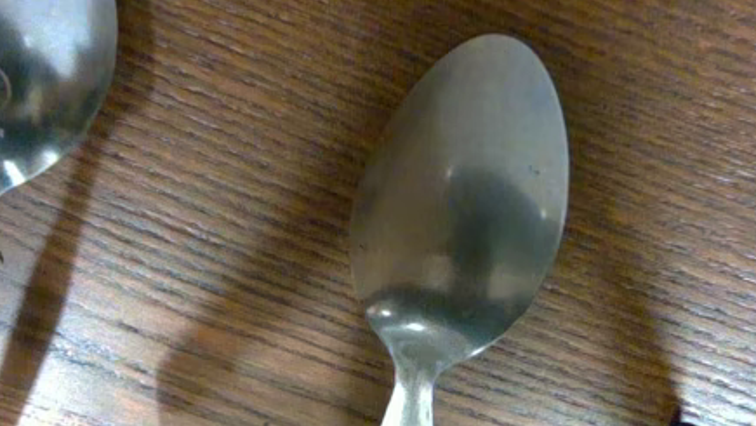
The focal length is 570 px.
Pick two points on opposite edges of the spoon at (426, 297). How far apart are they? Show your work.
True span ≈ 2.3 cm
Opposite edges: (352, 264), (502, 332)
Span in the image = √((502 - 352)² + (332 - 264)²) = 165 px
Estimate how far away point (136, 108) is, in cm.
8.5
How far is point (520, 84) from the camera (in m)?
0.073
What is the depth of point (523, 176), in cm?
7.2
